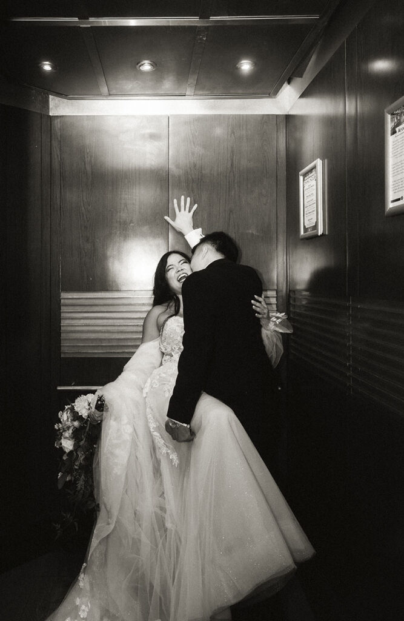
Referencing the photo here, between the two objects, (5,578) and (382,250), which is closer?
(382,250)

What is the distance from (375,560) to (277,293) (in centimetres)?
199

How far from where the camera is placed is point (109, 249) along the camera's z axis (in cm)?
349

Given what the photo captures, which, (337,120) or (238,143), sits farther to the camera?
(238,143)

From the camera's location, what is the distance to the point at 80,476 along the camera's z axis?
8.59ft

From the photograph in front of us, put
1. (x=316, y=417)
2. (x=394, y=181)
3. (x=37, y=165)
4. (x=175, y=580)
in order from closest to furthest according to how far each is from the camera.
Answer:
(x=394, y=181) → (x=175, y=580) → (x=316, y=417) → (x=37, y=165)

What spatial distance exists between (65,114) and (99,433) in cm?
229

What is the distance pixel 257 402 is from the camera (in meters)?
2.33

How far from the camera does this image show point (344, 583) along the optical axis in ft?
7.11

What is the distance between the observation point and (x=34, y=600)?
250 cm

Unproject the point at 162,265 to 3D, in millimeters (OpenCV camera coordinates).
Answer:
(-275, -306, 3354)

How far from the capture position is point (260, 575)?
76.5 inches

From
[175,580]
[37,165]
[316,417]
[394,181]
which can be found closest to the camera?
[394,181]

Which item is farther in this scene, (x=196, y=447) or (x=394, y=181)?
(x=196, y=447)

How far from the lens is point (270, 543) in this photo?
6.41 ft

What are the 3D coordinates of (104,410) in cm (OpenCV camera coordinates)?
(-50, 51, 249)

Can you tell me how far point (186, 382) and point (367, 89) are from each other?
4.71 ft

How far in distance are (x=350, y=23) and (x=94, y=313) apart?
235 centimetres

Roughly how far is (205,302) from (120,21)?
4.88 feet

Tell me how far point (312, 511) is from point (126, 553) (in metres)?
1.07

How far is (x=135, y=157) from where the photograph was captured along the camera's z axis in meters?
3.49

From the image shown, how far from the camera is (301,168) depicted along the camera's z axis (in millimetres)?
3049

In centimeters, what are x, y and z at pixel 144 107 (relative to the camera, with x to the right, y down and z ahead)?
(-41, -146, 352)
